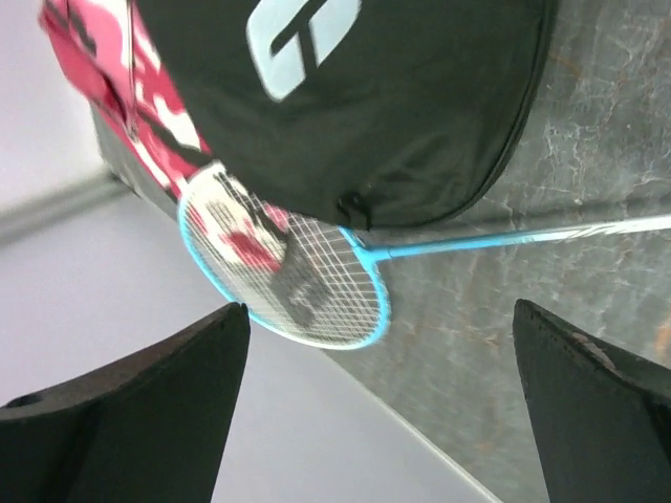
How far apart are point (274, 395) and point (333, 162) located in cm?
32.9

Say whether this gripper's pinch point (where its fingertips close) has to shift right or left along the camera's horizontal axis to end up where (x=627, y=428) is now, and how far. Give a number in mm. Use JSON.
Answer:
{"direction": "right", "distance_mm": 36}

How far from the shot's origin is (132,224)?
60.7cm

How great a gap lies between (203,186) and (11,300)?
282 mm

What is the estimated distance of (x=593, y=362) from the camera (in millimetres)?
86

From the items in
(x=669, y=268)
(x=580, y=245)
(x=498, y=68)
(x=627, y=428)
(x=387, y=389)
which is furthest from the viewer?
(x=387, y=389)

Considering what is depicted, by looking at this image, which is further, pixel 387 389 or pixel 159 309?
pixel 159 309

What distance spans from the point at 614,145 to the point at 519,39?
0.068 m

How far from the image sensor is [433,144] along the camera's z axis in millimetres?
204

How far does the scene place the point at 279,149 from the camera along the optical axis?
0.259 m

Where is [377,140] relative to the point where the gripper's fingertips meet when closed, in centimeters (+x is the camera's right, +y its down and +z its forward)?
(0.6, -7.3, 7.2)

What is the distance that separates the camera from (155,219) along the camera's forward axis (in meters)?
0.613

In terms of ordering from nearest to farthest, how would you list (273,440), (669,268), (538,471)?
(669,268) → (538,471) → (273,440)

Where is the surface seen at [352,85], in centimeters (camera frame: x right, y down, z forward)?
(0.8, -7.7, 21.0)

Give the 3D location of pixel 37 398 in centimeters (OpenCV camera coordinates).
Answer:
(-4.9, 2.4, 8.0)

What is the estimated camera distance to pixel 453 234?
0.276 m

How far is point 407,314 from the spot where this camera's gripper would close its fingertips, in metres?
0.203

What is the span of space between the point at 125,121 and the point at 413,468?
43.4 cm

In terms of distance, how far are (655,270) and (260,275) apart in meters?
0.324

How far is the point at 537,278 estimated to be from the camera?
25.0 centimetres

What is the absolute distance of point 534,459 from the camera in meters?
0.332

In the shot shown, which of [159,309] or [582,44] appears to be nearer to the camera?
[582,44]

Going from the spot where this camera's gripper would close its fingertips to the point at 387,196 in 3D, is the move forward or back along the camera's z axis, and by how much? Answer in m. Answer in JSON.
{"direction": "forward", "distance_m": 0.089}

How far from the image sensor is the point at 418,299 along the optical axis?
0.328 meters

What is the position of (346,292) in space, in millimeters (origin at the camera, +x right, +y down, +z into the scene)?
(10, 33, 366)
